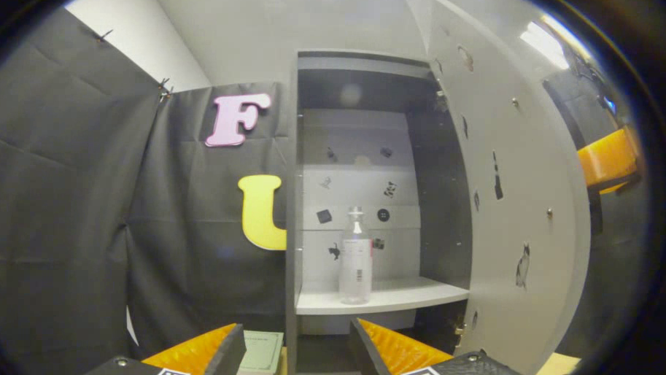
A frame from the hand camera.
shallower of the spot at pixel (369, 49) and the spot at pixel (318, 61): spot at pixel (318, 61)
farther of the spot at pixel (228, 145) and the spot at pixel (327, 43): spot at pixel (327, 43)
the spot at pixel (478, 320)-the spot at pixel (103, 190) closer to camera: spot at pixel (478, 320)
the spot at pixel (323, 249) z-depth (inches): 24.8
